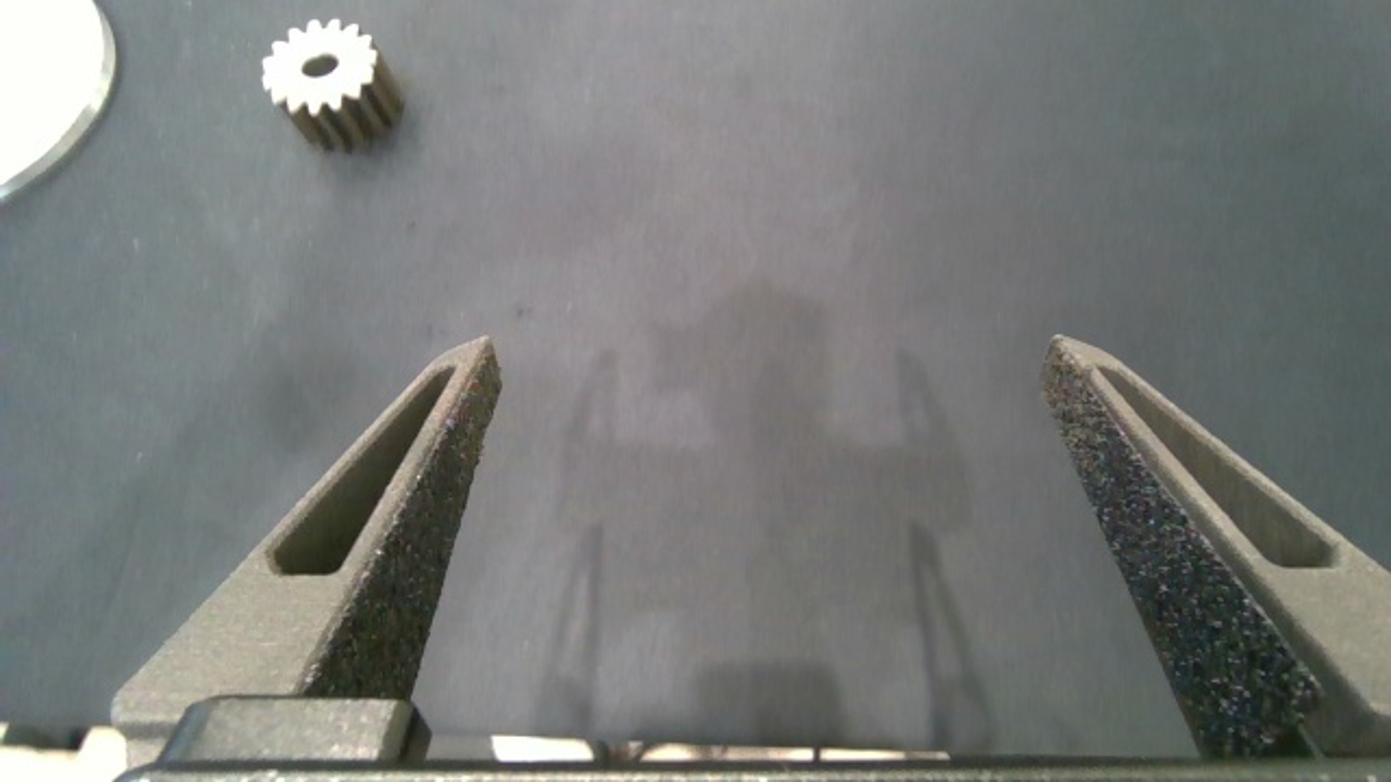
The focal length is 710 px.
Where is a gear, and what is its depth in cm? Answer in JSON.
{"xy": [327, 77], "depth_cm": 25.9}
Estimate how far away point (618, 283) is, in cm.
25.6
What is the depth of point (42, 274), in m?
0.26
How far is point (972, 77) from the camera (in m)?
0.29
